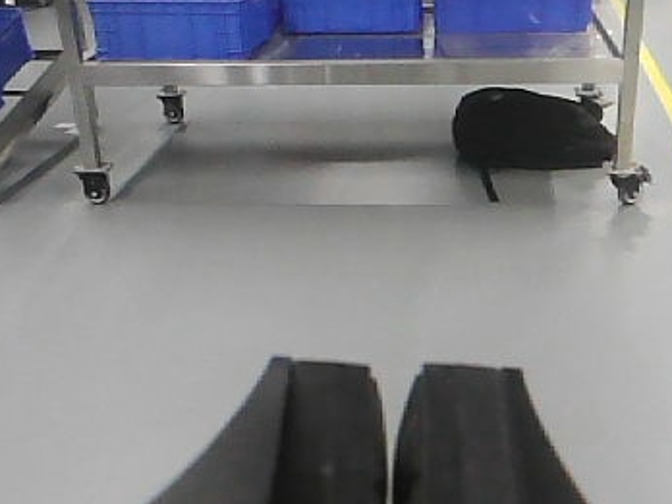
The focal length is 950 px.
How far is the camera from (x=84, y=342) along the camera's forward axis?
193.6cm

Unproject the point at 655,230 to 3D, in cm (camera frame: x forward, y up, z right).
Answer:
(230.3, 5.2, 77.9)

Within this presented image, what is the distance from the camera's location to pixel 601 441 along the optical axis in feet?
5.50

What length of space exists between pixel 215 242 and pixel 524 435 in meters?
2.32

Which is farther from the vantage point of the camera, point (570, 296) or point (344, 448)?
point (570, 296)

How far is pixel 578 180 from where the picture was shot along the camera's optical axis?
8.400ft

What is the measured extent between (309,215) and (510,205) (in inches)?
20.78

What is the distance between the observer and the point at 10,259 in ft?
7.60

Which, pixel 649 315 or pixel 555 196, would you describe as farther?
pixel 555 196

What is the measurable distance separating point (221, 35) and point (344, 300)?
69.9cm

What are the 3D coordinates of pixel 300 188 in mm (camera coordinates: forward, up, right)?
(2695, 181, -101)

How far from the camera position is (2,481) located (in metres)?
1.62

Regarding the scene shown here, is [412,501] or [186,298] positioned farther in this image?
[186,298]

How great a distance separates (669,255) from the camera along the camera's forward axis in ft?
7.25

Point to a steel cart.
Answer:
(352, 74)

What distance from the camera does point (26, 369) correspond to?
1844 millimetres

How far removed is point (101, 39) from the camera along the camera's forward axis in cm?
240.7

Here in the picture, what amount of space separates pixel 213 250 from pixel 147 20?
581mm
